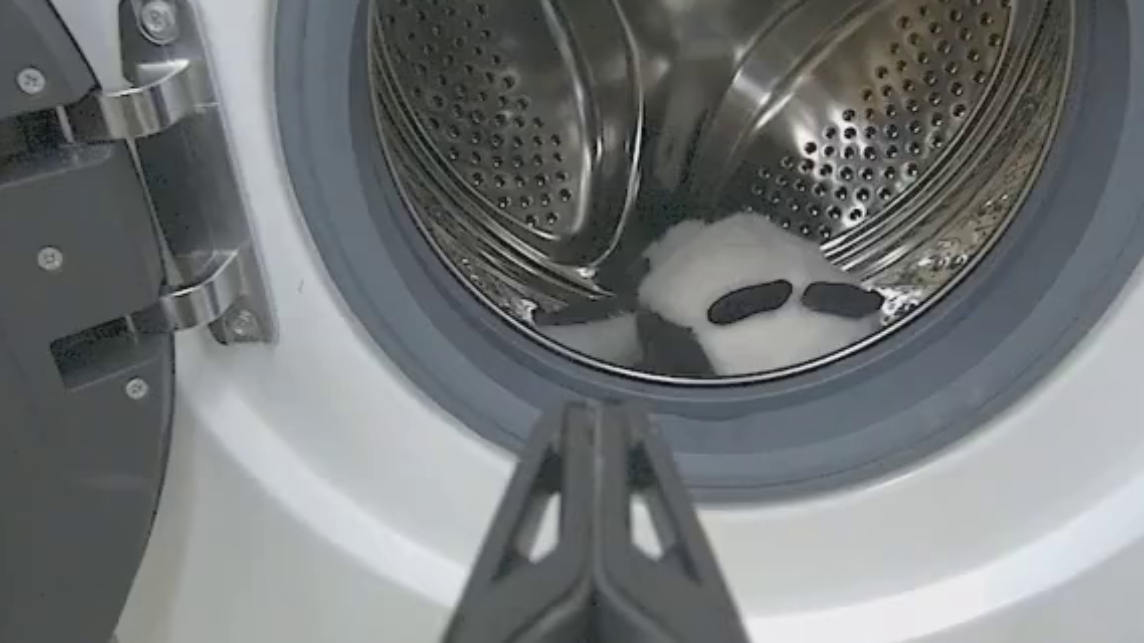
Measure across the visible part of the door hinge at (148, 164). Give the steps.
True size ≈ 10.8 cm
Opposite edges: (118, 39), (188, 328)
Size in pixels = √((188 − 118)² + (328 − 39)²) = 297 px
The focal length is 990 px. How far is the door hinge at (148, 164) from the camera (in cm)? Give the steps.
Depth = focal length × true size / size in pixels = 990 × 10.8 / 297 = 36.0 cm
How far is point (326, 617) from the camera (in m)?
0.469
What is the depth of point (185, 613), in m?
0.473
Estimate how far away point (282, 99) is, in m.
0.366
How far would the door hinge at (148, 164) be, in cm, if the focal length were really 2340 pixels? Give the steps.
Depth = focal length × true size / size in pixels = 2340 × 10.8 / 297 = 85.1 cm
